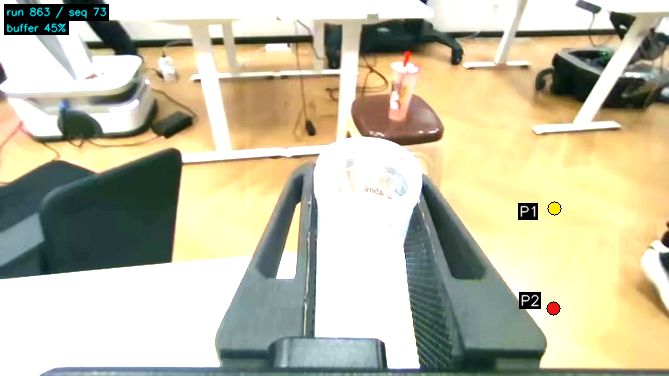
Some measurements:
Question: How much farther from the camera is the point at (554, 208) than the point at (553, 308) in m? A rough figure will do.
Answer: 0.4 m

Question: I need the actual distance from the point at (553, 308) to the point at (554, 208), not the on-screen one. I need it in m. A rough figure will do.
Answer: 0.6 m

